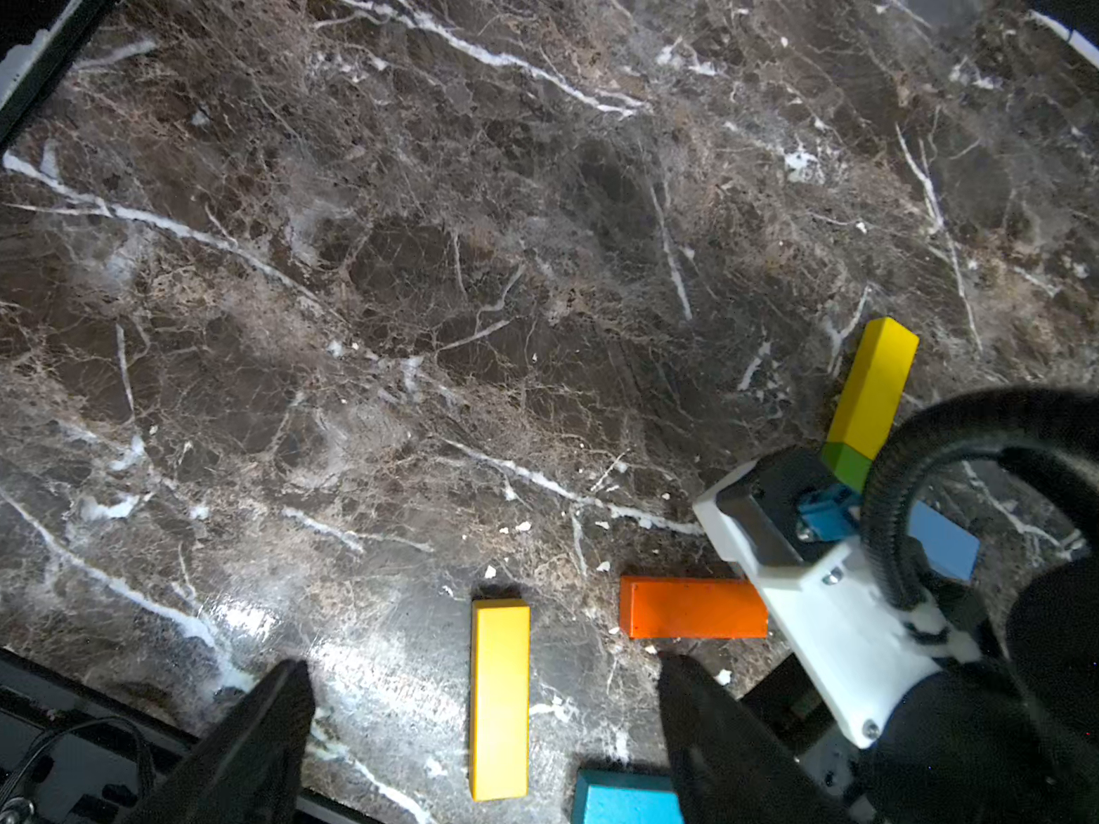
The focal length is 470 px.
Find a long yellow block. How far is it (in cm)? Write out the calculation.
Position in the image: (499, 700)
Edges: (469, 693), (530, 694)
Apparent size = √((530 - 469)² + (694 - 693)²) = 61 px
Physical size ≈ 3.3 cm
Distance = focal length × physical size / apparent size = 470 × 3.3 / 61 = 25.4 cm
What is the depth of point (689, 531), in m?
0.294
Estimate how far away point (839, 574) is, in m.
0.163
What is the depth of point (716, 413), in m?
0.304
